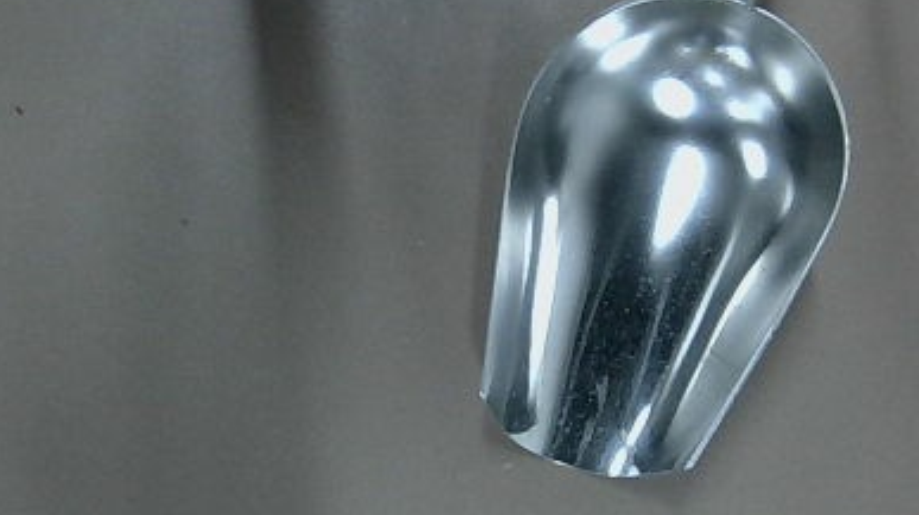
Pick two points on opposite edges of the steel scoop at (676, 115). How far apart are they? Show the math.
Real size: about 9.4 cm
Endpoints: (538, 76), (849, 165)
Size in the image = sqrt((849 - 538)^2 + (165 - 76)^2) = 323 px
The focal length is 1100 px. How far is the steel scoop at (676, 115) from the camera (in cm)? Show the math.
Depth = focal length * real size / size in the image = 1100 * 9.4 / 323 = 32.0 cm
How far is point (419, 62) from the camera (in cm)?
35.9
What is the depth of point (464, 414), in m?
0.355
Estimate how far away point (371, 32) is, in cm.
36.0
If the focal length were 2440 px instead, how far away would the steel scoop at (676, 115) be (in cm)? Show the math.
Depth = focal length * real size / size in the image = 2440 * 9.4 / 323 = 71.0 cm
